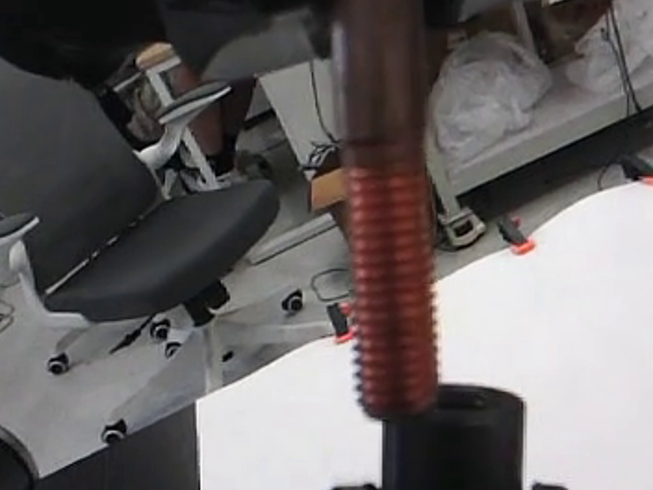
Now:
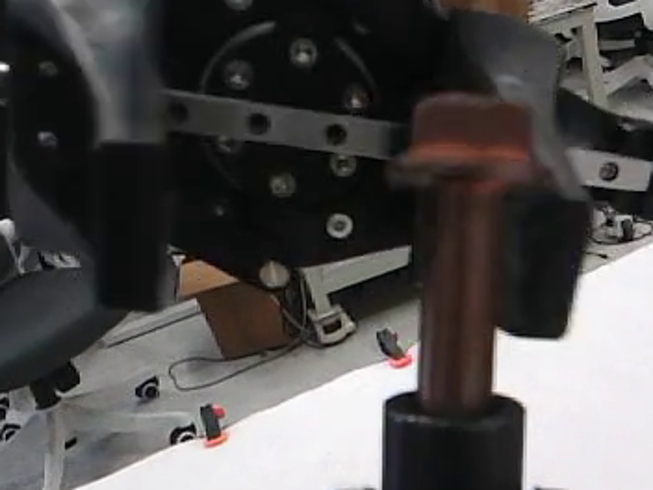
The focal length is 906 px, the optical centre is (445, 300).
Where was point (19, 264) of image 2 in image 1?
[164, 192]
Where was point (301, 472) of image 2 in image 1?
hidden
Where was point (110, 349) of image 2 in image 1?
[255, 267]
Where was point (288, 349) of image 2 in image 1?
hidden
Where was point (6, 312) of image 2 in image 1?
[155, 237]
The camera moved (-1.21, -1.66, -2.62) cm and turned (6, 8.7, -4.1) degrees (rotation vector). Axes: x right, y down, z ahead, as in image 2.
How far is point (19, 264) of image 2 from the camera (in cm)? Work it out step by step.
In image 1: (164, 192)
Lens distortion: small
With the camera's turn undone = (164, 192) rotated by (-6, -8.7, 4.1) degrees = (13, 258)
Shift in x = 13 - 19 = -6 px, too small to triangulate
Depth ~ 234.1 cm
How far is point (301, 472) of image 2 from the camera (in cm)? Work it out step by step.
In image 1: hidden, so can't triangulate
Depth ~ 65.7 cm
